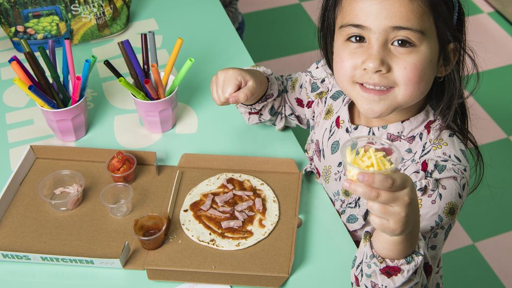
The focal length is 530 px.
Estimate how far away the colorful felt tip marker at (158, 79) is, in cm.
114.7
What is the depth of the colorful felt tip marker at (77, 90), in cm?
115.8
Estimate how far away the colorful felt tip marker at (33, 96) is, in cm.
110.2
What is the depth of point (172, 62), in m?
1.21
